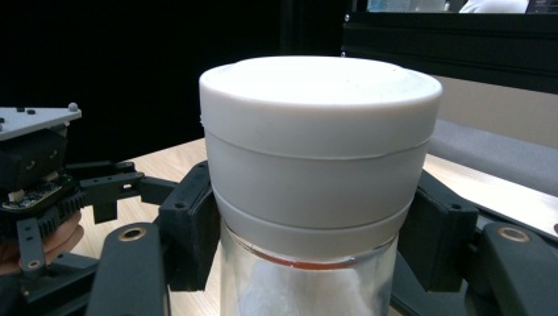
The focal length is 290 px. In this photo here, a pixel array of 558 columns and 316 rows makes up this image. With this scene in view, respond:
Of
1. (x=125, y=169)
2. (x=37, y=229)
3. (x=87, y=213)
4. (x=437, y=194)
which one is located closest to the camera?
(x=437, y=194)

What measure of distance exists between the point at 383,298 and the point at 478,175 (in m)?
0.51

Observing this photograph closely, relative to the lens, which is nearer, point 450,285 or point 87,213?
point 450,285

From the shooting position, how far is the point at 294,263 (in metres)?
0.06

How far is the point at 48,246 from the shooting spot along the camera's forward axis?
8.61 inches

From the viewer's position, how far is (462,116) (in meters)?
1.50

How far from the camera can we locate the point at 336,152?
4.9 cm

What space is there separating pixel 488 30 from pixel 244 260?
0.34 m

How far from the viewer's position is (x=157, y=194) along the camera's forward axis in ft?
0.85

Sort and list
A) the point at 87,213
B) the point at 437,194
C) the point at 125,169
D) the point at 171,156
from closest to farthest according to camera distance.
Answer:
the point at 437,194, the point at 125,169, the point at 87,213, the point at 171,156

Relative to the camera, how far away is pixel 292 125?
4.8 centimetres

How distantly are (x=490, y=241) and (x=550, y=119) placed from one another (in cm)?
166.0

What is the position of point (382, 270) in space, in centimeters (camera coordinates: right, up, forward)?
(2.5, -2.7, 6.9)

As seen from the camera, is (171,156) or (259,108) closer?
(259,108)

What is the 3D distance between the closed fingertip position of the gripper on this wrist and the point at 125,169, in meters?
0.22

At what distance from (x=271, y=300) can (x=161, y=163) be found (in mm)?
513

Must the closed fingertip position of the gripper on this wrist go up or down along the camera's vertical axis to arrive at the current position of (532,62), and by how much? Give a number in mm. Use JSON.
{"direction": "up", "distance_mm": 96}

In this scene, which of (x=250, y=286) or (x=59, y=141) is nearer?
(x=250, y=286)

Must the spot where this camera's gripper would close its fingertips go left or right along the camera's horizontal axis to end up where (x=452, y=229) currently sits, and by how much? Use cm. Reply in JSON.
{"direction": "right", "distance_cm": 3.3}

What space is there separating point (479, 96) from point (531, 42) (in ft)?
4.59

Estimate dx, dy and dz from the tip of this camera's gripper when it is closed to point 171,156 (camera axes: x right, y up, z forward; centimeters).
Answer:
(-21.7, 1.0, 44.4)

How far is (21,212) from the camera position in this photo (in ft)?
0.61

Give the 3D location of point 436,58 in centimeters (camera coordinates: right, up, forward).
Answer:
(18.0, 11.3, 32.4)

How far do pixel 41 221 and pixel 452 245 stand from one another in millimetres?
238

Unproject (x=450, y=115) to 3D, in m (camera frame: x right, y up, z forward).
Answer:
(0.933, 0.232, 1.542)

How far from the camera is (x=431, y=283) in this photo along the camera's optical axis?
0.07 metres

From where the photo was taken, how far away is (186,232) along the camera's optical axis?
0.228 ft
